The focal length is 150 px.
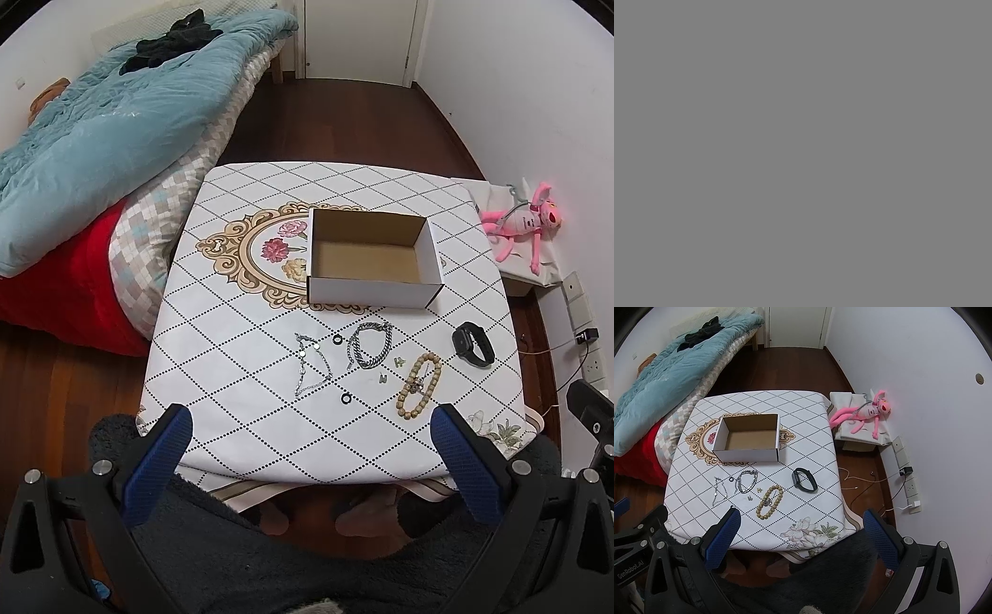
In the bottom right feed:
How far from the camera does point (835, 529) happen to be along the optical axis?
34.5 centimetres

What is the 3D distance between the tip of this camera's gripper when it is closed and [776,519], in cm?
24.4

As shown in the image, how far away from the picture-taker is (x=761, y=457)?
38.3 centimetres

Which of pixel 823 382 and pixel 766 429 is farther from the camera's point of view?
pixel 823 382

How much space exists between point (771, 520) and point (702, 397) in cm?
68.9

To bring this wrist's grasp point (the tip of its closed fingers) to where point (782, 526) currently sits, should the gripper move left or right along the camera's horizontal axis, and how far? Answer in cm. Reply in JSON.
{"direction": "left", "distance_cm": 5.1}

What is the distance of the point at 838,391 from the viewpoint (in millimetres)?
1269

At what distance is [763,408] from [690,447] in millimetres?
305

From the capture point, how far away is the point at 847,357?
3.696 feet

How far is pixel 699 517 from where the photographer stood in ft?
1.035

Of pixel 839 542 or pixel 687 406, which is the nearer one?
pixel 839 542

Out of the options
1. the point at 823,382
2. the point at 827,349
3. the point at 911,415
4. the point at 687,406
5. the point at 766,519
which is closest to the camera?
the point at 766,519

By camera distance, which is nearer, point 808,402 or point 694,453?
point 694,453

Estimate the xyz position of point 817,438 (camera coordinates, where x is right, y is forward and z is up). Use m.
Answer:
(0.048, 0.455, 0.093)

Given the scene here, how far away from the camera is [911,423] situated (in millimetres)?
577

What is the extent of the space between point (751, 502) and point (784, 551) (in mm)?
153

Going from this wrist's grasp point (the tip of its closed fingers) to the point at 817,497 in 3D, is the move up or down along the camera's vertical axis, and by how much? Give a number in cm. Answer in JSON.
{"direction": "down", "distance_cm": 4.3}

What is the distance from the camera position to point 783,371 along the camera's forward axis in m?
1.334

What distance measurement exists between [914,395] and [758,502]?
836 mm

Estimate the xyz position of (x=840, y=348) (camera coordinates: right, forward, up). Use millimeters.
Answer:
(452, 1237, 1392)

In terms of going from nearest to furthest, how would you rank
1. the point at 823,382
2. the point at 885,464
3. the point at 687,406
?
1. the point at 687,406
2. the point at 885,464
3. the point at 823,382

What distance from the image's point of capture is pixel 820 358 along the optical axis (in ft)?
5.161

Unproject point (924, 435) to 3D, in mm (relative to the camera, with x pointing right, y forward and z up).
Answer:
(582, 502, 150)

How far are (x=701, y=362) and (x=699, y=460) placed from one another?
0.566 meters

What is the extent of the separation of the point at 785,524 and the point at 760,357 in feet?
6.734

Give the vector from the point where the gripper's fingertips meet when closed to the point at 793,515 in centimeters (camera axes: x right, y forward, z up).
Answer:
(-2.2, 22.5, -8.4)

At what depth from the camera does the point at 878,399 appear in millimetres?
753
